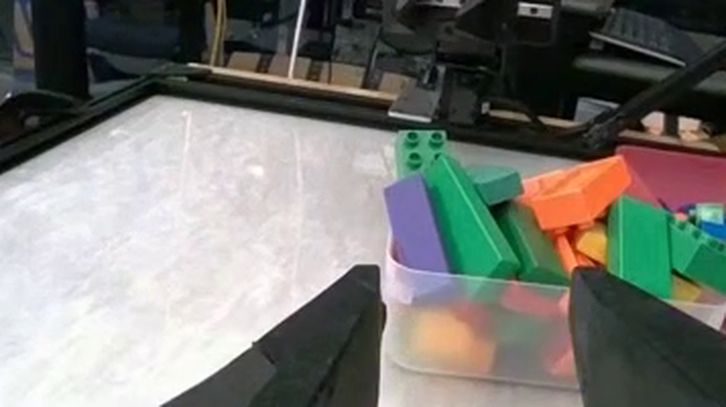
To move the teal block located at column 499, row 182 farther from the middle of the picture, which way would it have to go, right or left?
Right

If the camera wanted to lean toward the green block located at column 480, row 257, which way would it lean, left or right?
Right

